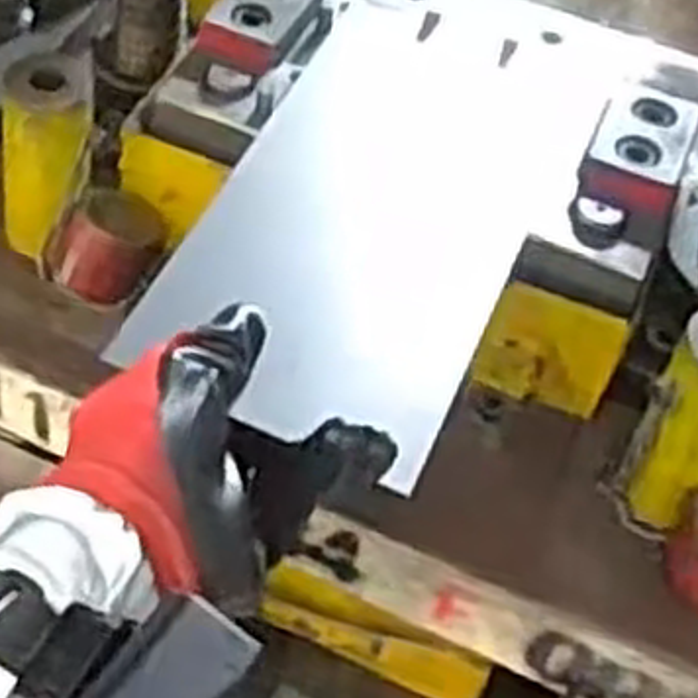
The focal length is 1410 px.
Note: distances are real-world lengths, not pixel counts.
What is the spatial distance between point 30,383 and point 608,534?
25.1cm

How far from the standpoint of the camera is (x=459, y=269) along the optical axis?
1.890 feet

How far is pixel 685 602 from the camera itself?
59.3 centimetres

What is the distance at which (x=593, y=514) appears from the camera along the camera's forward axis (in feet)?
2.020

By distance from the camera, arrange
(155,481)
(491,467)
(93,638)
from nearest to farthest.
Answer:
(93,638)
(155,481)
(491,467)

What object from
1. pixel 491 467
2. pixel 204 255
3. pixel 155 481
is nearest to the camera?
pixel 155 481

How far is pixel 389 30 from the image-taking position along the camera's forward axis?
66.4cm

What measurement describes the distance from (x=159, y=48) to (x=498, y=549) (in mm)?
287

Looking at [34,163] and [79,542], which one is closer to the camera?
[79,542]

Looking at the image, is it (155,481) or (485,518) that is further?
(485,518)

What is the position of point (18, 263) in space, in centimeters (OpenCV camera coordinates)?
(-15.4, -3.9, 64.8)

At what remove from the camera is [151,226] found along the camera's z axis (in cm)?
62.6

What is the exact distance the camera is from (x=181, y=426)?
44.7 cm

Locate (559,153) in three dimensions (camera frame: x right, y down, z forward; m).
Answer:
(0.091, -0.085, 0.621)

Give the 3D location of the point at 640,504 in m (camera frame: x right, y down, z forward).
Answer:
(0.116, 0.061, 0.601)

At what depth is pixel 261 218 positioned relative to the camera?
0.579 m

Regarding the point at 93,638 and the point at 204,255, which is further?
the point at 204,255

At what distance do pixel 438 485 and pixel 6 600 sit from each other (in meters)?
0.252

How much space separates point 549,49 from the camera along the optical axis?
0.674m

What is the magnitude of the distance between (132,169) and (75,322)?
0.249ft

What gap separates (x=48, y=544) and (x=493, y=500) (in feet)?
0.826

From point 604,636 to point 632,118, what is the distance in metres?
0.220

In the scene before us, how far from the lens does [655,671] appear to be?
0.585 meters
